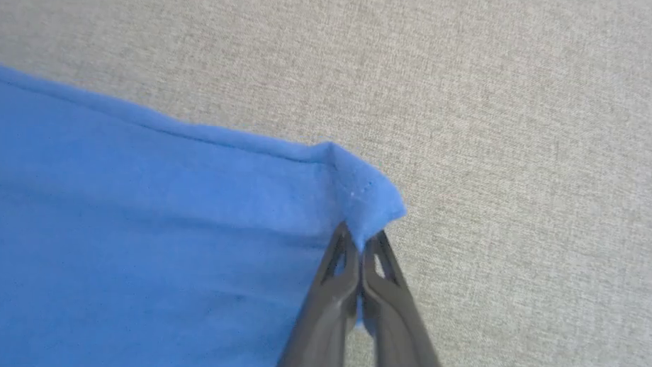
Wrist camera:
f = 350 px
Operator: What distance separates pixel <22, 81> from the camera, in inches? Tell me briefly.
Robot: From the viewpoint of this photo, pixel <22, 81> is 5.9 in away.
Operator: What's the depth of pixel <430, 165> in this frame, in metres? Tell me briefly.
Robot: Pixel <430, 165> lies at roughly 0.155 m from the camera.
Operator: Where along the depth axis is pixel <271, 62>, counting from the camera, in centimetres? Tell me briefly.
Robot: From where the picture was taken, pixel <271, 62> is about 16.4 cm away.
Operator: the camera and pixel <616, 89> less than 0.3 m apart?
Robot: yes
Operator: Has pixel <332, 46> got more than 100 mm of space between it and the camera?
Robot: yes
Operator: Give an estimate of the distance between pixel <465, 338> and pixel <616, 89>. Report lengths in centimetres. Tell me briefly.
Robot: Straight-line distance, pixel <465, 338> to pixel <616, 89>: 14.7 cm.
